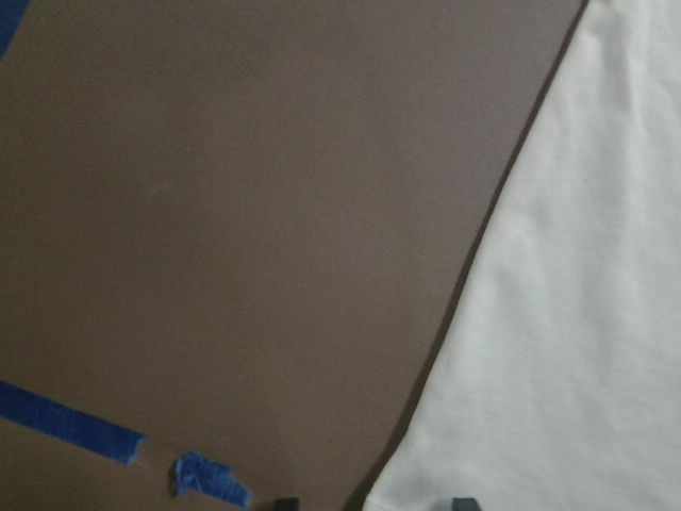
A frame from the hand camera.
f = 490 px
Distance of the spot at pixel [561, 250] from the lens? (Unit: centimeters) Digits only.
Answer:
16.3
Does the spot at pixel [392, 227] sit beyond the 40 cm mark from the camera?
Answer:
nope
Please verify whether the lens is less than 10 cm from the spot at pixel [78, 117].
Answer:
nope
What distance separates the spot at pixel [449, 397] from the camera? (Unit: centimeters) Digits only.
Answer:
15.7
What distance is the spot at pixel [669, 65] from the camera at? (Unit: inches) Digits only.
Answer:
6.7
